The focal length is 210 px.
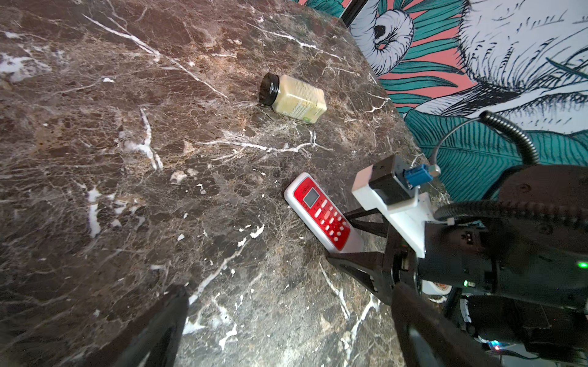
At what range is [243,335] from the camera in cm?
19.1

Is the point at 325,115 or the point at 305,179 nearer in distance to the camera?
the point at 305,179

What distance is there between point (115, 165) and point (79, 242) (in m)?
0.066

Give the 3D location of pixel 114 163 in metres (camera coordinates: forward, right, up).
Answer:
(0.193, -0.162, 0.012)

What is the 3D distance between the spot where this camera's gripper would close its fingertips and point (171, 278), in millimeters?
137

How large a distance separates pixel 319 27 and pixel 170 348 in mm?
659

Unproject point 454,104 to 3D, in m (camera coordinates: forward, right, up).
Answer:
(0.557, 0.452, 0.186)

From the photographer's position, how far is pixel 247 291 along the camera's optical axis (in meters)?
0.208

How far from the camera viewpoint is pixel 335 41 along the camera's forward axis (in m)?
0.567

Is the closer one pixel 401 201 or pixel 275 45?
pixel 401 201

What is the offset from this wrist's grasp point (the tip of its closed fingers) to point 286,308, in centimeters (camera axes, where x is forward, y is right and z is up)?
(12.7, 0.0, -8.1)

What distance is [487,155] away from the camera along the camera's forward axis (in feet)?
1.740

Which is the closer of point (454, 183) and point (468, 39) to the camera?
point (468, 39)

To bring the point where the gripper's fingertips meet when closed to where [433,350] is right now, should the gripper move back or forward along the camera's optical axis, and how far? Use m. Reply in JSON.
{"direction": "back", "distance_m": 0.025}

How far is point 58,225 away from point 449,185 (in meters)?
0.793

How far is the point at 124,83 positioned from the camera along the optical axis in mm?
226

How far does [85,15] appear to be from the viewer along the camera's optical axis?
0.234m

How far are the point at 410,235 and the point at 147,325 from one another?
8.02 inches

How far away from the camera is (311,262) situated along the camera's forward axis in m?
0.260

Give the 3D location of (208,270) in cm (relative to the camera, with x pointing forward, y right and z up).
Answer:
(19.8, -7.6, -8.3)

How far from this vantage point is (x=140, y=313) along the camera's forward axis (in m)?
0.163

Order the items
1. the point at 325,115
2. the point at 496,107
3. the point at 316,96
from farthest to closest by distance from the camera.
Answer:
the point at 496,107 > the point at 325,115 > the point at 316,96

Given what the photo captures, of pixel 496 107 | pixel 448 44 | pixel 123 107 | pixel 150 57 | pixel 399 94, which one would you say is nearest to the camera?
pixel 123 107

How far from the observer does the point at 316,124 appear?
0.376m

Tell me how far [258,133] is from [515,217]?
26.5cm

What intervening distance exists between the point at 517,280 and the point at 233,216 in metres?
0.256

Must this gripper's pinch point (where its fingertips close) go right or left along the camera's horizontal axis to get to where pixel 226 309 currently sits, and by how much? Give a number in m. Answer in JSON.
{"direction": "left", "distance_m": 0.057}
